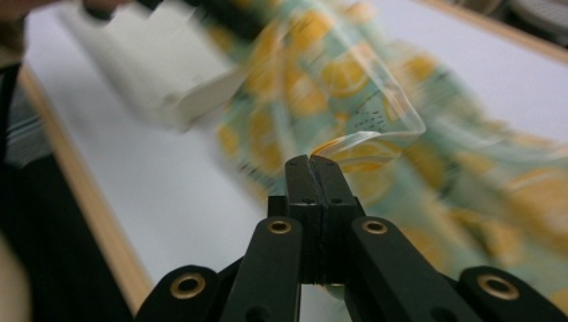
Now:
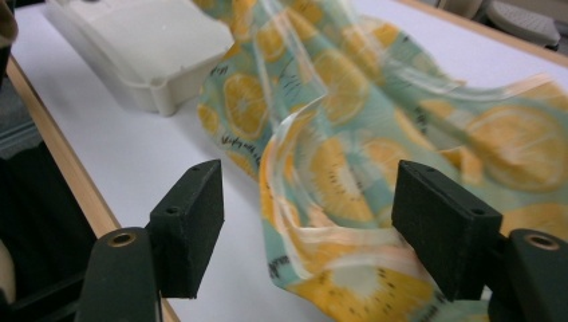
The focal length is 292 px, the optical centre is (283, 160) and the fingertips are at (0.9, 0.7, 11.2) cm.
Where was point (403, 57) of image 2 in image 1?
[440, 96]
